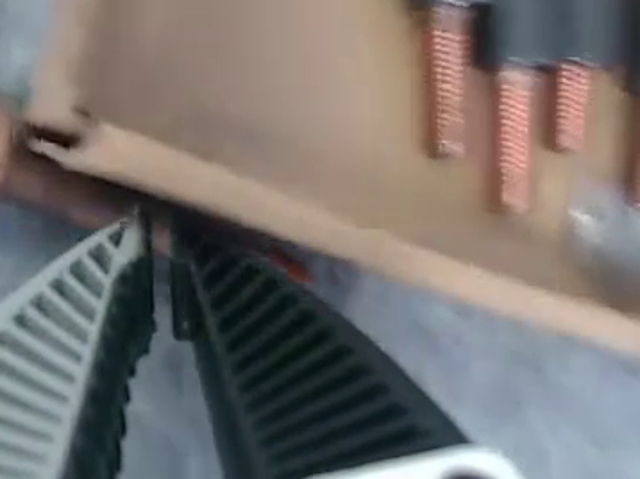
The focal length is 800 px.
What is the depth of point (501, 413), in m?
0.172
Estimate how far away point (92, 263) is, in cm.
11.1
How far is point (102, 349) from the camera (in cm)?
9.7
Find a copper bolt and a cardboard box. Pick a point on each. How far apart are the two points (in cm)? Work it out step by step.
Copper bolt: pixel (449, 18), depth ≈ 16.5 cm
Cardboard box: pixel (227, 72), depth ≈ 15.3 cm
Offset across the image ≈ 4.7 cm
Depth offset = 16.5 − 15.3 = 1.2 cm
Total distance = √(offset across the image² + depth offset²) = √(4.7² + 1.2²) = 4.9 cm
